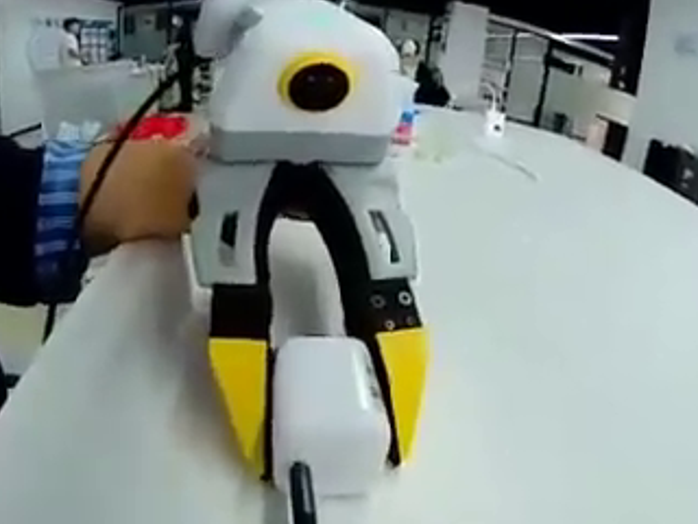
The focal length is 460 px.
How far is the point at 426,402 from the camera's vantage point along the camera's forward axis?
19.5 cm

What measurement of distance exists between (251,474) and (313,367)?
4.5 cm

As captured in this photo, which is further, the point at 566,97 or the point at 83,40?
the point at 566,97

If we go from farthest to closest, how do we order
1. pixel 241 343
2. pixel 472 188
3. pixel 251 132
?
1. pixel 472 188
2. pixel 251 132
3. pixel 241 343

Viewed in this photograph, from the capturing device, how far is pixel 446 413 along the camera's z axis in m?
0.19

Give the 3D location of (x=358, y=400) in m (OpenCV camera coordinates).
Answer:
(0.003, 0.044, 0.143)

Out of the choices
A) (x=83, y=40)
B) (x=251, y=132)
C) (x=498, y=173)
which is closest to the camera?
(x=251, y=132)

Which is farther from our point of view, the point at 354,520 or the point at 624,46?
the point at 624,46

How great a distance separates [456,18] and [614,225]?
273.49 inches

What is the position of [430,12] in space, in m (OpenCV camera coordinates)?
(1.281, -3.874, 6.240)

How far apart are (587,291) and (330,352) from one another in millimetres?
262

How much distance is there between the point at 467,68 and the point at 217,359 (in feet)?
24.21

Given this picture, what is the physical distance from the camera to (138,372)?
18.9 cm

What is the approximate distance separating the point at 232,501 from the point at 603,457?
161mm

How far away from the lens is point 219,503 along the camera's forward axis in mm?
134

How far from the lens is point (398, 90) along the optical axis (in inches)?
7.08

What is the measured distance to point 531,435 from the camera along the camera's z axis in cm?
18.2

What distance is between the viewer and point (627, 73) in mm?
3025

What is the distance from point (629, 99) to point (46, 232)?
3.93m

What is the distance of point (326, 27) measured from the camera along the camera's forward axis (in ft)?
0.53

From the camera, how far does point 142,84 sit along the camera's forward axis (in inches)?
175.08

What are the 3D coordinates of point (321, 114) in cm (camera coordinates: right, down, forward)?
(-1.0, -5.9, 17.8)

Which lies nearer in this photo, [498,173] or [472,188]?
[472,188]
